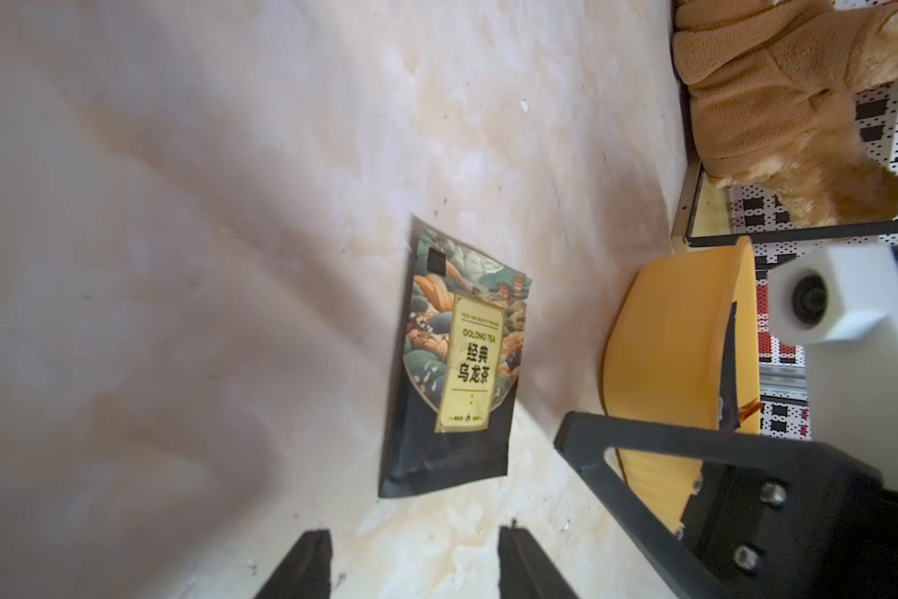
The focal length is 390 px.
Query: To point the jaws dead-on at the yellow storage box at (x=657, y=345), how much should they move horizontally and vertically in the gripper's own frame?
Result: Right by 15.0 centimetres, down by 2.8 centimetres
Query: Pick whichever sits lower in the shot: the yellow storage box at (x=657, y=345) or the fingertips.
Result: The fingertips
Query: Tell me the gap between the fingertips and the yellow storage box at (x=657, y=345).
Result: 21.1 centimetres
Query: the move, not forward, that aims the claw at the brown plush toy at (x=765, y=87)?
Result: Right by 28.0 centimetres, up by 10.8 centimetres
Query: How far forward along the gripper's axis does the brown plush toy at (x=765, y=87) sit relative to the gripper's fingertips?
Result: 29.2 centimetres
